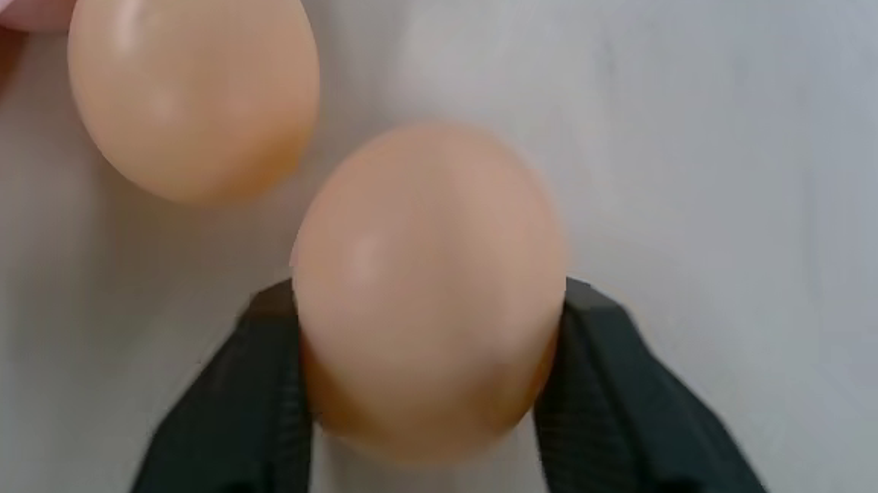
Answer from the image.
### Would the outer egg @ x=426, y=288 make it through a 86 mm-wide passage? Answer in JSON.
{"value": true}

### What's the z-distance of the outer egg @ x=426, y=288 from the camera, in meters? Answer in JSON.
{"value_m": 0.069}

